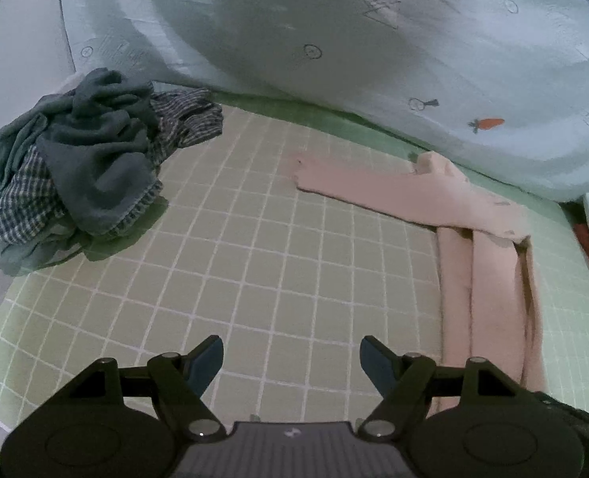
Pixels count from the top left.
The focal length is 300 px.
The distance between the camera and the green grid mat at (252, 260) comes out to 31.3 centimetres.
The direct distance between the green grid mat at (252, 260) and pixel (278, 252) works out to 3.1 centimetres.
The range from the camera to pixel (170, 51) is 46.3 centimetres.
